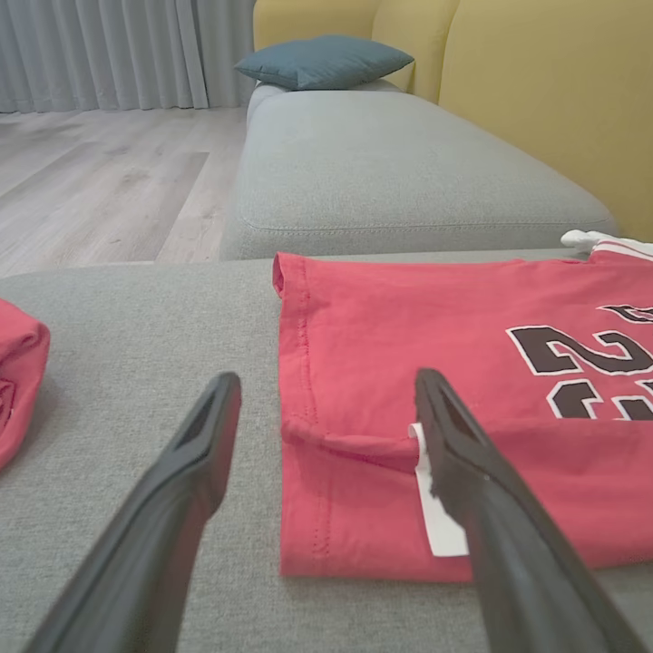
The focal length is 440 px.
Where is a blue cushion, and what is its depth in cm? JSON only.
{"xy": [326, 58], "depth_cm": 145.4}
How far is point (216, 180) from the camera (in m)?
1.834
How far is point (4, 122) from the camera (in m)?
2.884
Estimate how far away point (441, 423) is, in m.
0.087
